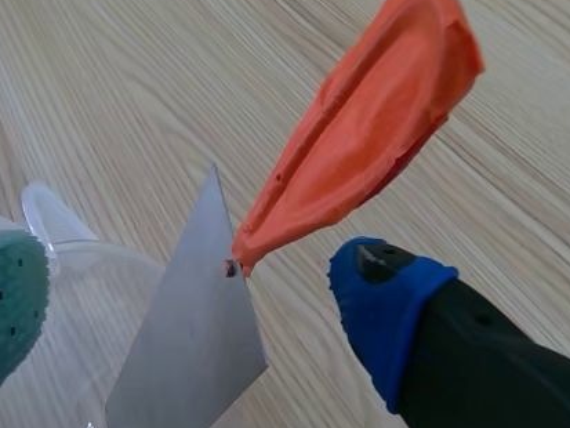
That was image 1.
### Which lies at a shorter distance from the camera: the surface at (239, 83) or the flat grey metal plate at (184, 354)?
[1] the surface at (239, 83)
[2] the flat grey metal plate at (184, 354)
2

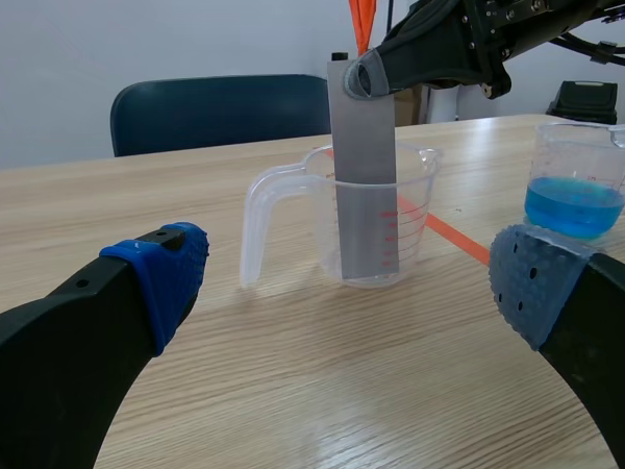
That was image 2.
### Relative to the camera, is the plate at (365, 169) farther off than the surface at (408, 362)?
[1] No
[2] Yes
2

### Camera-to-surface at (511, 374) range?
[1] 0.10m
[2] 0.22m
2

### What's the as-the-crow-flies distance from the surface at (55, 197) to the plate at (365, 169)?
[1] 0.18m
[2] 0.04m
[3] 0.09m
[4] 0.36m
4

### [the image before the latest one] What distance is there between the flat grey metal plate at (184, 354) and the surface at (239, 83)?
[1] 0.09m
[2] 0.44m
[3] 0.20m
3

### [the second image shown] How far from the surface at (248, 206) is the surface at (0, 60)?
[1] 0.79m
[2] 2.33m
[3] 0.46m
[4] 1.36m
4

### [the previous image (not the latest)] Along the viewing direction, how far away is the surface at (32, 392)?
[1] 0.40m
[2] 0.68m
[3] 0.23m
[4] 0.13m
3

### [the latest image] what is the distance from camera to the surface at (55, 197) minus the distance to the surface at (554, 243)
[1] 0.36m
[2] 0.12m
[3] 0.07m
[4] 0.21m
1

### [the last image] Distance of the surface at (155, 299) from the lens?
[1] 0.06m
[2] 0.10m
2

